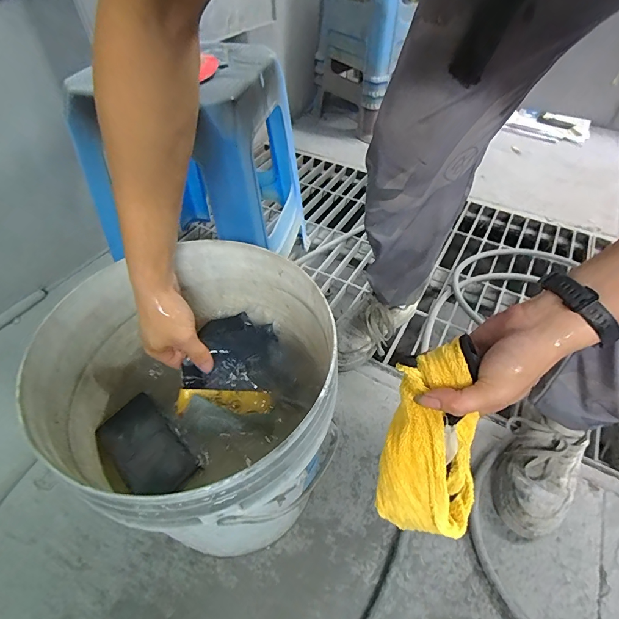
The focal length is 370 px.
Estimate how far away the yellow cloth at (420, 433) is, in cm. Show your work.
Opposite edges: (454, 338), (433, 534)
True span ≈ 18.1 cm
Span in pixels = √((454 - 433)² + (534 - 338)²) = 197 px
Distance from the camera = focal length × true span / span in pixels = 370 × 18.1 / 197 = 34.0 cm
